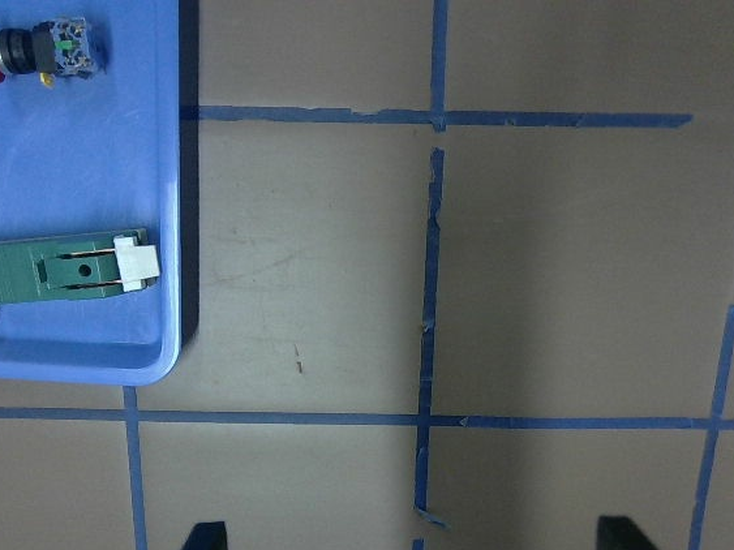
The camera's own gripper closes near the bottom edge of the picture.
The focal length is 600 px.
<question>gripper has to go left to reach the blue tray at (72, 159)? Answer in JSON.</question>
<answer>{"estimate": true}</answer>
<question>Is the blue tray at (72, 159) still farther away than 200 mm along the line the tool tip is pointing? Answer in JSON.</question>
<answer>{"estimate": true}</answer>
